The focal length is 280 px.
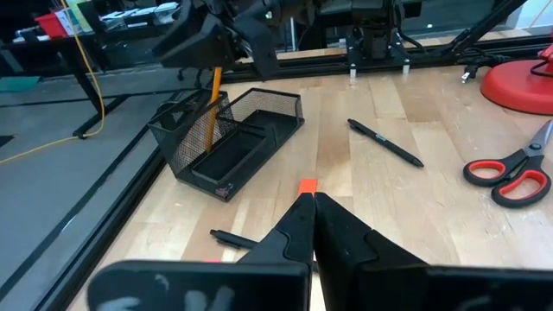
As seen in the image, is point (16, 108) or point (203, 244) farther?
point (16, 108)

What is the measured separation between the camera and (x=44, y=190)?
183.4 cm

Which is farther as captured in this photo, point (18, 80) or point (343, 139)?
point (18, 80)

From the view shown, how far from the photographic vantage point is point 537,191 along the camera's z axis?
0.293m

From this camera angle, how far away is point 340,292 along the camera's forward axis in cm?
6.9

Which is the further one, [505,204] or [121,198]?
[121,198]

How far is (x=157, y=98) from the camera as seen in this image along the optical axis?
8.936 ft

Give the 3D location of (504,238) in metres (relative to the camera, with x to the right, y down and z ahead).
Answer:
(0.219, 0.079, 0.269)

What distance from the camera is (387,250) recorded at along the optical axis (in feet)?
0.203

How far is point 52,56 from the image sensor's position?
11.603 ft

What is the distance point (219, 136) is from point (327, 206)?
1.162ft

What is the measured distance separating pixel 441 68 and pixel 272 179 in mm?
435

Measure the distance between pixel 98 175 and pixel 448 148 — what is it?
208.3 cm

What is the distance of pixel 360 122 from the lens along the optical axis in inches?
18.08

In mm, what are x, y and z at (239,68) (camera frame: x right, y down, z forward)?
(-96, -219, 685)

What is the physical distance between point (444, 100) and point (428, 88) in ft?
0.163

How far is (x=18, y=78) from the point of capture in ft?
11.802

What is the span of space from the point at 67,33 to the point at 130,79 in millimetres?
1470

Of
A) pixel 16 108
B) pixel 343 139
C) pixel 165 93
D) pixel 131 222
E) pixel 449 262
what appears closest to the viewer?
pixel 449 262

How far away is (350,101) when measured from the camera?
1.696ft

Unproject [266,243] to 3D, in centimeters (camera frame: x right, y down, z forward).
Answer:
(-0.3, 2.0, 6.6)

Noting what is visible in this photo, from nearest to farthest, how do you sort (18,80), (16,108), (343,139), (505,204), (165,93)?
(505,204), (343,139), (165,93), (16,108), (18,80)

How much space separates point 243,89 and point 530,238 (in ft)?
1.766
